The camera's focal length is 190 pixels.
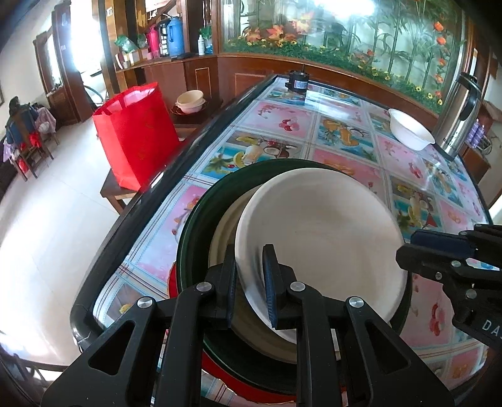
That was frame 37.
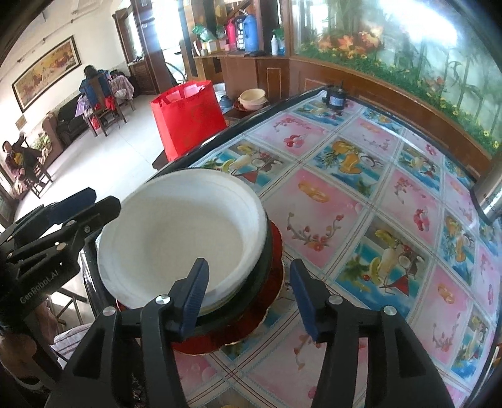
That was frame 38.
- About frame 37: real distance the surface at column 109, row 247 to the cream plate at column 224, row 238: 15.5 cm
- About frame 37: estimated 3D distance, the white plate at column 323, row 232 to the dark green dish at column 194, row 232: 9.9 cm
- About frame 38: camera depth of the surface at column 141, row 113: 242.9 cm
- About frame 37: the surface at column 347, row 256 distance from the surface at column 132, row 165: 57.2 cm
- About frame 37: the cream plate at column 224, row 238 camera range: 13.3 cm
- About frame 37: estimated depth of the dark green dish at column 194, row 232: 12.8 cm
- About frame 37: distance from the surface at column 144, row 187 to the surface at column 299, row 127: 29.0 cm
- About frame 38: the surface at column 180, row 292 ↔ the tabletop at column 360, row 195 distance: 29.2 cm
